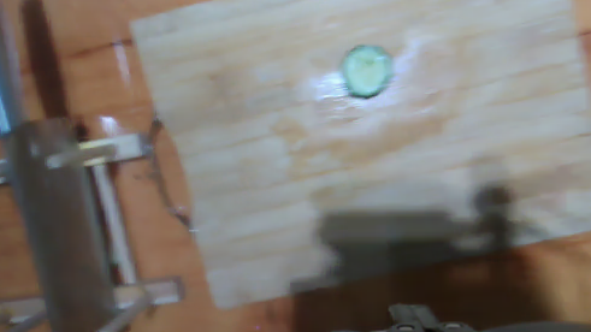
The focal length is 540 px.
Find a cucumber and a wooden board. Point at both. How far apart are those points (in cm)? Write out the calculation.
Cucumber: at (366, 65), depth ~ 40.9 cm
Wooden board: at (353, 189), depth ~ 43.7 cm
Gap in the image plane ~ 9.3 cm
Depth gap = 43.7 - 40.9 = 2.8 cm
Straight-line distance = sqrt(gap in the image plane**2 + depth gap**2) = sqrt(9.3**2 + 2.8**2) = 9.7 cm
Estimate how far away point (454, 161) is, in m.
0.431
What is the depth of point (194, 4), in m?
0.425
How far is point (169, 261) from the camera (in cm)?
46.8
